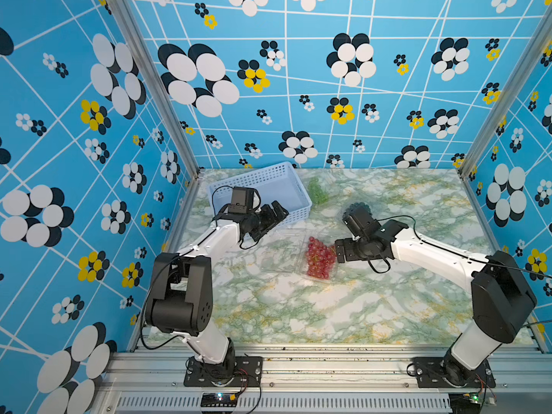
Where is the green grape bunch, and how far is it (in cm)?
(316, 193), 112.6 cm
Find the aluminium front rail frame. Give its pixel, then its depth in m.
(296, 380), 0.742 m
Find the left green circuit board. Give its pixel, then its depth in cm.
(209, 399), 73.1 cm
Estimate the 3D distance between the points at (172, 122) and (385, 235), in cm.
87.4
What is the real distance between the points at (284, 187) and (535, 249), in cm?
88.6
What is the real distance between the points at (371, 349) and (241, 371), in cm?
36.4
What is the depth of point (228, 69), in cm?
92.6
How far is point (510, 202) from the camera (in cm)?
99.9
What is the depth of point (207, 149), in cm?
118.9
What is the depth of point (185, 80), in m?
0.954
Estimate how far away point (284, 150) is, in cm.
119.9
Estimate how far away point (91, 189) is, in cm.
69.5
